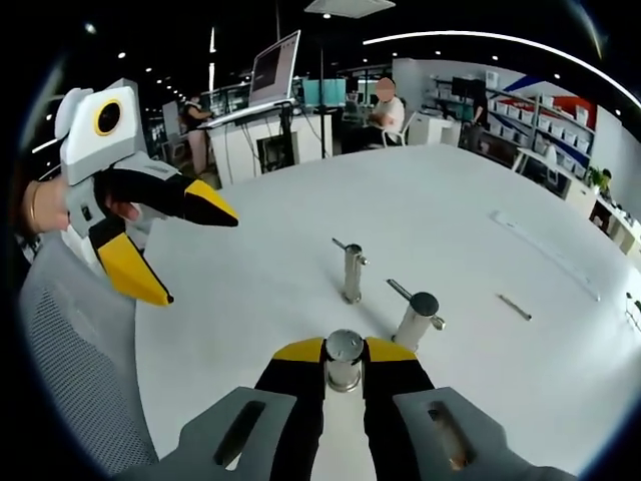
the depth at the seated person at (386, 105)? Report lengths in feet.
roughly 6.5 ft
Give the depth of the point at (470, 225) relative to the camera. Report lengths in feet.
roughly 1.0 ft
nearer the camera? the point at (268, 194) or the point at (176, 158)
the point at (268, 194)
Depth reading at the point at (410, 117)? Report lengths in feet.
roughly 7.1 ft
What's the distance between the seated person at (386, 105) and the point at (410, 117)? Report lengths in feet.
roughly 1.3 ft
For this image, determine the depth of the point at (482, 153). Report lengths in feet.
roughly 12.1 ft
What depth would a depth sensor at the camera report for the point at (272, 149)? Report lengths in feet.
roughly 7.8 ft
